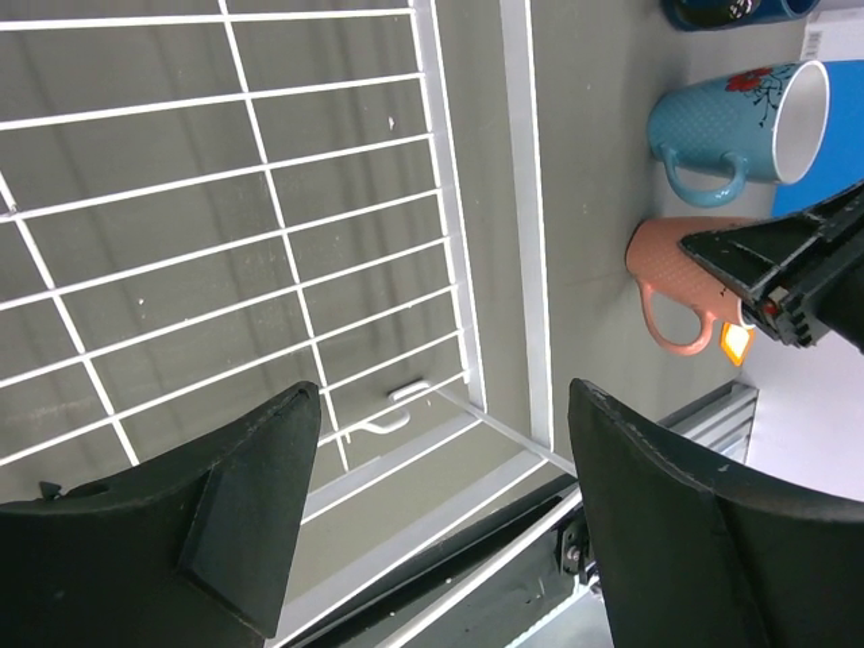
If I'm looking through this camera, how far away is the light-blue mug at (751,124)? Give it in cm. 35.2 cm.
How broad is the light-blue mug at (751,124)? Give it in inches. 3.2 in.
